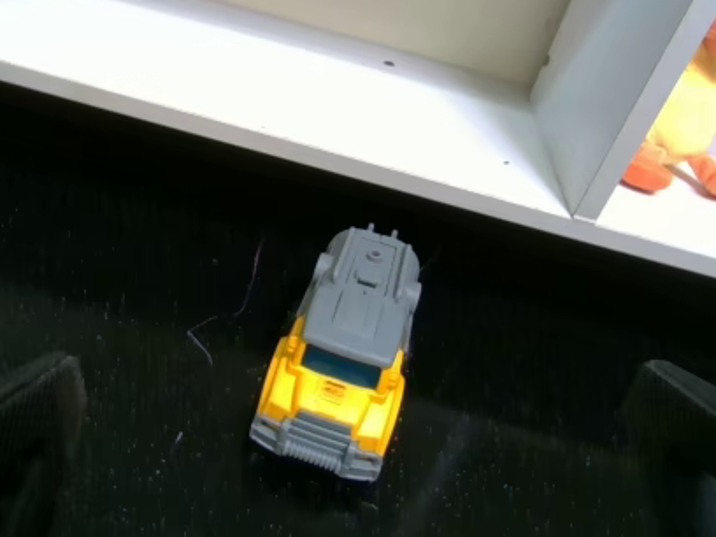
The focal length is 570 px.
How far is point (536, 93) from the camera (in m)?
0.41
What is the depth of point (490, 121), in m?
0.37
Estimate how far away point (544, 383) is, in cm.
33.0
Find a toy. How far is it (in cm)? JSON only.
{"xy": [330, 397], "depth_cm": 22.4}
